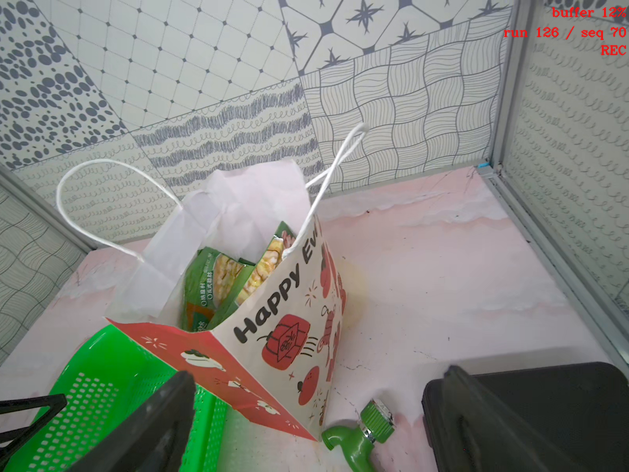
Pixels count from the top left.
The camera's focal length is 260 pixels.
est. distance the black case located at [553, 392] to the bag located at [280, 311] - 278 millimeters
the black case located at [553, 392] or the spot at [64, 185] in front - the black case located at [553, 392]
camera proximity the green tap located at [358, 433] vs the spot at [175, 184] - the green tap located at [358, 433]
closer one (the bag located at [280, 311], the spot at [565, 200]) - the bag located at [280, 311]
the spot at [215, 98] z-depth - 548 millimeters
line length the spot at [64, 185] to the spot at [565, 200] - 1135 millimeters
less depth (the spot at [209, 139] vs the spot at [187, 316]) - the spot at [187, 316]
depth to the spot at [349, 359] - 398 millimeters
